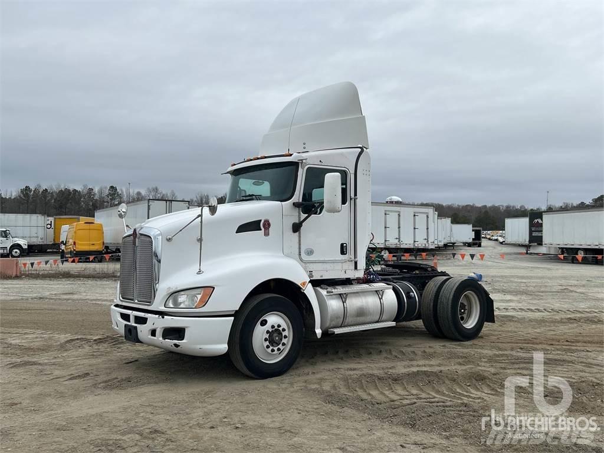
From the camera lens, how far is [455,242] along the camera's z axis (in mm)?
65375

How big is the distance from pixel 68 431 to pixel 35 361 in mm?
3234

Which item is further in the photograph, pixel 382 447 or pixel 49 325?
pixel 49 325

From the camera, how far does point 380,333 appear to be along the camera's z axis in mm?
9586

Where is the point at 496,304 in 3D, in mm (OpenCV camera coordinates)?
(5369, 2136, 13891)

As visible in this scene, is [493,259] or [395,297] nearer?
[395,297]

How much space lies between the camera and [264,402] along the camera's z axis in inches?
217

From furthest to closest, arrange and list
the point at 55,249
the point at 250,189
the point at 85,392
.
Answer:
1. the point at 55,249
2. the point at 250,189
3. the point at 85,392

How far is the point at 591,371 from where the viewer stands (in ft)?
22.0

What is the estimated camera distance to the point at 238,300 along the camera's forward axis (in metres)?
6.12

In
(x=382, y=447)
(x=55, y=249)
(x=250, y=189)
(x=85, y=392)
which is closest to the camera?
(x=382, y=447)

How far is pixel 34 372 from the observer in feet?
22.3

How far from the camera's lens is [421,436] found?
15.2ft

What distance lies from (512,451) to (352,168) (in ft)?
15.6

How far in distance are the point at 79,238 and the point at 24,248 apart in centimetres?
1313

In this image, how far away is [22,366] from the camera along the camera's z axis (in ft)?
23.3

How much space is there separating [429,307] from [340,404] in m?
3.84

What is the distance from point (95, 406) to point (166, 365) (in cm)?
180

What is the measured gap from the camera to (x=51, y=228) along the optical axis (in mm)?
46188

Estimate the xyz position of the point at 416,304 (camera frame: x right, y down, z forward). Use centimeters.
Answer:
(200, 135, 880)

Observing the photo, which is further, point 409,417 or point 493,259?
point 493,259

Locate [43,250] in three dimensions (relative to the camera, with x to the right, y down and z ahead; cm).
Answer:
(-2384, 226, 4659)

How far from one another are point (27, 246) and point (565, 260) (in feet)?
143
